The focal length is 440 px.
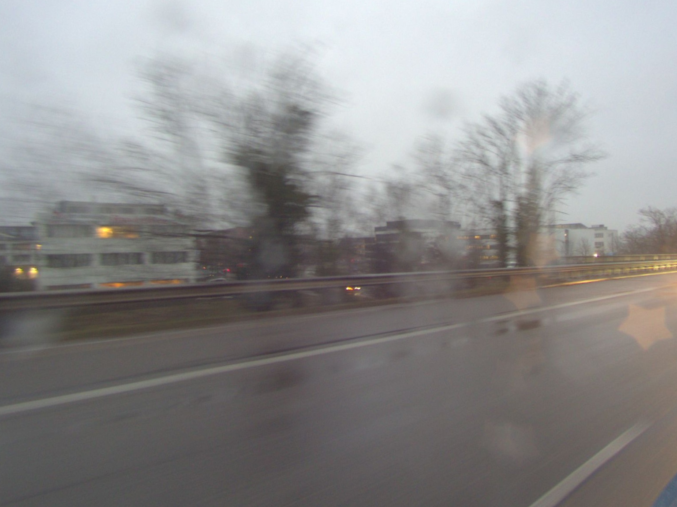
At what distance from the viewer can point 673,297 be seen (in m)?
13.0

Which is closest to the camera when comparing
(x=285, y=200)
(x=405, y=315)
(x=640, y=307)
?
(x=405, y=315)

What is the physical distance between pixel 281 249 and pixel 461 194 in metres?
9.53

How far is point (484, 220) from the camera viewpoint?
943 inches

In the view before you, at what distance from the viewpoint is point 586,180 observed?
25.6m

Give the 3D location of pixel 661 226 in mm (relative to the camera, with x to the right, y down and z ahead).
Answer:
(39131, -3162, 52055)

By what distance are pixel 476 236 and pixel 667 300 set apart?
37.0 ft

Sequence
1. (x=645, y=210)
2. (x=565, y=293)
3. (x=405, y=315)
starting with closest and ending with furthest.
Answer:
(x=405, y=315), (x=565, y=293), (x=645, y=210)

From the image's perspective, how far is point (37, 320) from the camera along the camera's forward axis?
413 inches

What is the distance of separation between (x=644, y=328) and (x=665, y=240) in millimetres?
58692

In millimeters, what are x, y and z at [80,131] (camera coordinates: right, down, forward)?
(-6349, -2893, 10883)

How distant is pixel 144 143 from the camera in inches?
599

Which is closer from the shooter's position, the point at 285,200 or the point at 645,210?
the point at 285,200

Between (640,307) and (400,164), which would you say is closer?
(640,307)

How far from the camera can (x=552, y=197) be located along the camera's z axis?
24678 millimetres

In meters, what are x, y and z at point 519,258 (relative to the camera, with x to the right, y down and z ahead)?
(9.34, 0.27, 22.43)

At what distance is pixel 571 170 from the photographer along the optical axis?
23.8 metres

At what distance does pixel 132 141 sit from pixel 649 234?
201 feet

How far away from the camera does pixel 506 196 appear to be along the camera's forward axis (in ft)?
85.0

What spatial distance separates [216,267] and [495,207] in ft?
49.7

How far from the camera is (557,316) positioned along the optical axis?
944 centimetres

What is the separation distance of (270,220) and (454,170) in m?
13.2
